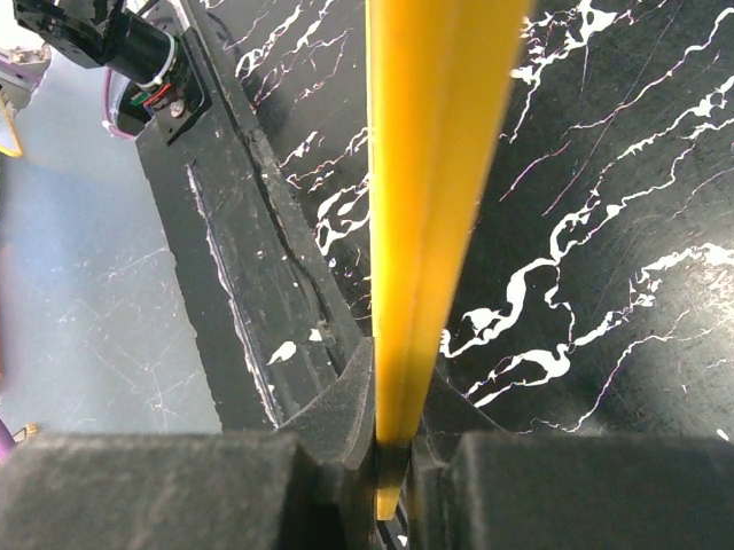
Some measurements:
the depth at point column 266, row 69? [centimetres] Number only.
47.2
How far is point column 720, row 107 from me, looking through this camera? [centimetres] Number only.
24.7
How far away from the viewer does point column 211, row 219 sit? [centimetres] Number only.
47.1
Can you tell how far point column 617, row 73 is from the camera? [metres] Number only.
0.282
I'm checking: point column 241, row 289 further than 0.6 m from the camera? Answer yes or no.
no
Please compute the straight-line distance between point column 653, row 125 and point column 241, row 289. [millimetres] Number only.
325
